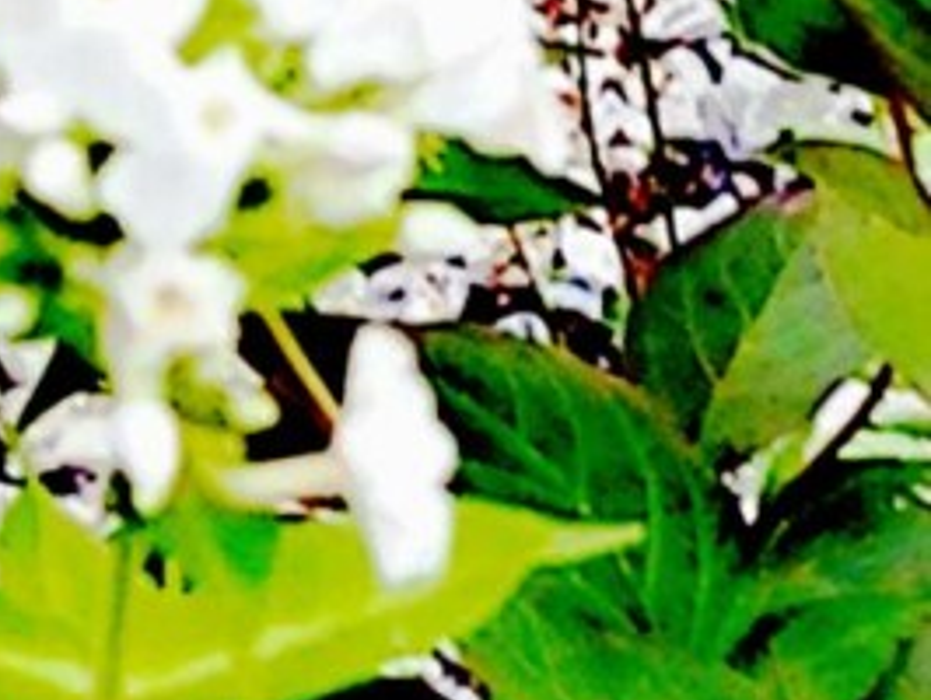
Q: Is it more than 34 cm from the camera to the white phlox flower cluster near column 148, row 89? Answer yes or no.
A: yes
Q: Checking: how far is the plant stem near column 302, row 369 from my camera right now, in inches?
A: 23.2
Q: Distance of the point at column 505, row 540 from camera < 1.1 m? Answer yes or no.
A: yes
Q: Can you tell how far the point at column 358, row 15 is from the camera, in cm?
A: 48.4
